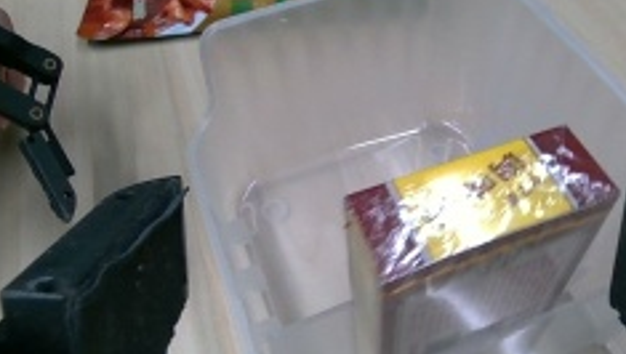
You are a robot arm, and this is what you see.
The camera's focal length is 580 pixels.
- How far does the camera sit from point (75, 134)?
- 322 millimetres or so.
- Find any box. Give the pixel, then the depth in mm. It may not be in the frame, in which case answer 'None'.
- (478, 208), 126 millimetres
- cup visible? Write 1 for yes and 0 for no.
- 0
